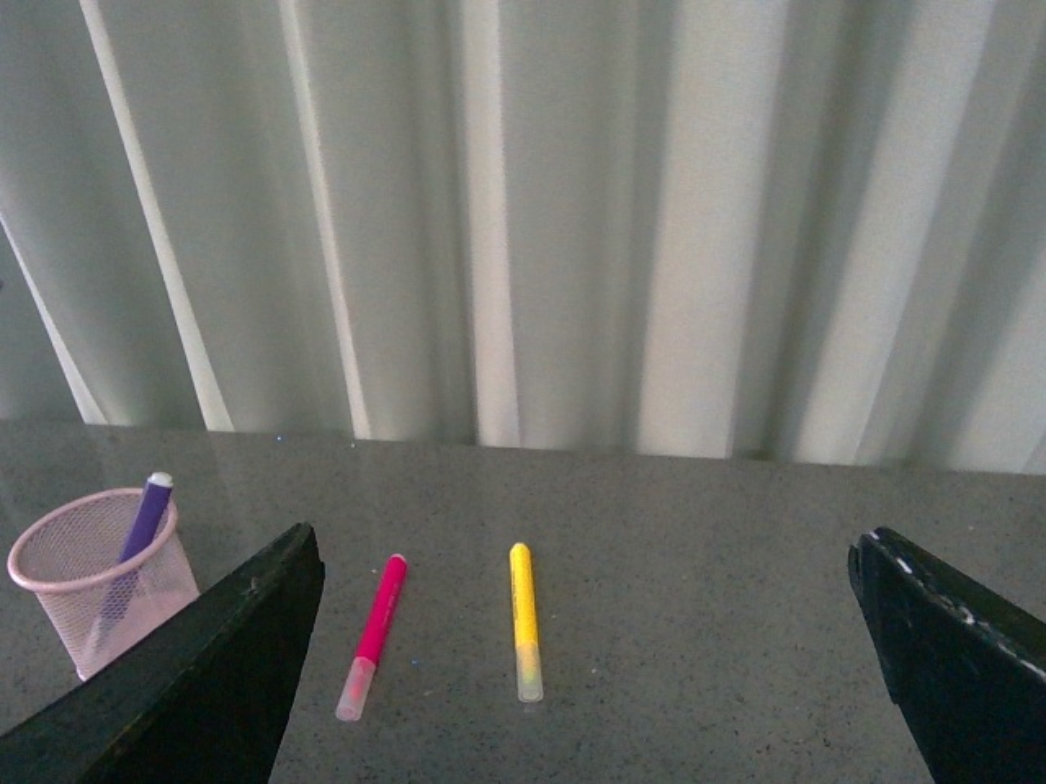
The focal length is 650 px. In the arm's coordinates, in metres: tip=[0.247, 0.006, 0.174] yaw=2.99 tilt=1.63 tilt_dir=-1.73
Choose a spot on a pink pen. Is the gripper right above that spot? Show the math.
Pink pen: pixel (362, 673)
Spot straight below the gripper: below the image
Error right in the image: about -0.118 m
Error up in the image: about 0.209 m
Image right, in the arm's axes = (cos(yaw), sin(yaw)) = (cos(2.99), sin(2.99)) = (-0.989, 0.151)
Image up, in the arm's axes = (-sin(yaw), cos(yaw)) = (-0.151, -0.989)
Move = error right * image right + error up * image up = -0.118 * (-0.989, 0.151) + 0.209 * (-0.151, -0.989) = (0.085, -0.225) m
Target = tip + move = (0.247, 0.006) + (0.085, -0.225) = (0.332, -0.219) m
Distance to move = sqrt(0.085^2 + (-0.225)^2) = 0.241 m
Lined up (within 0.02 m)? 0.241 >= 0.02, so no
